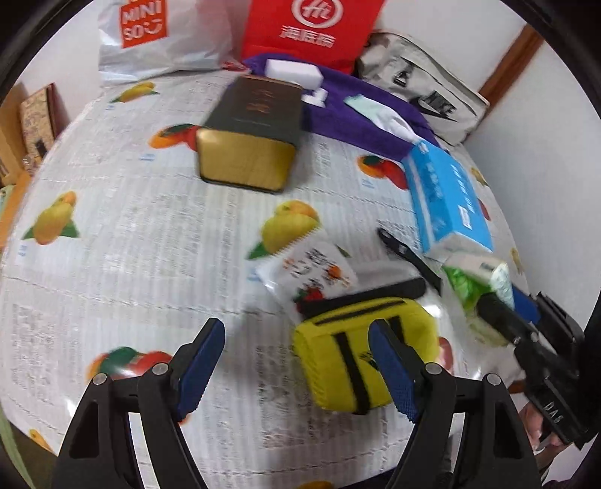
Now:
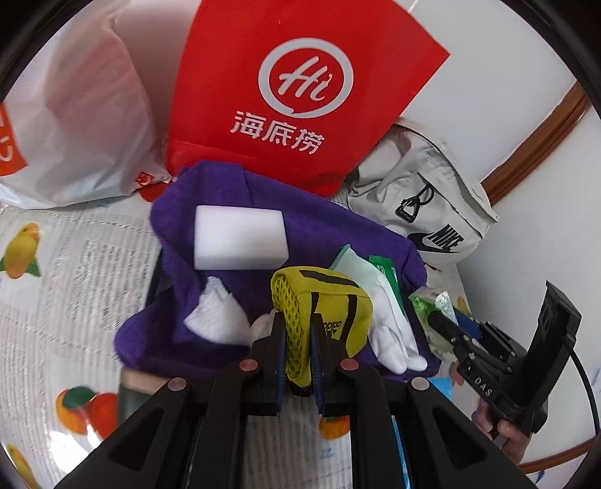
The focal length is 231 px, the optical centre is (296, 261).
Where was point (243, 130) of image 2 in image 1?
[288, 35]
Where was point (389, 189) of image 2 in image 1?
[385, 69]
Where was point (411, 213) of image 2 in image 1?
[403, 81]
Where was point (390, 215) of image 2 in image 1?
[389, 84]
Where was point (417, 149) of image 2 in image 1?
[394, 42]
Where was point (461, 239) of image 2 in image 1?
[453, 107]
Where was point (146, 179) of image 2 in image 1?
[229, 64]
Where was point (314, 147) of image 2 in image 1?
[330, 43]
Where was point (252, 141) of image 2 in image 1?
[294, 42]
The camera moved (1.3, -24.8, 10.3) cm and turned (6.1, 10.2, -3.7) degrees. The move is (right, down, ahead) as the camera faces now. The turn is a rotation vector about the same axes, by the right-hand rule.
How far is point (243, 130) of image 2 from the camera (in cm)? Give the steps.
Same point in image 1: (288, 35)
Lens distortion: too large to triangulate
Depth ≈ 20.0 cm
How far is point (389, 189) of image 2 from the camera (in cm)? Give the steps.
Same point in image 1: (385, 69)
Lens distortion: too large to triangulate
Depth ≈ 29.4 cm
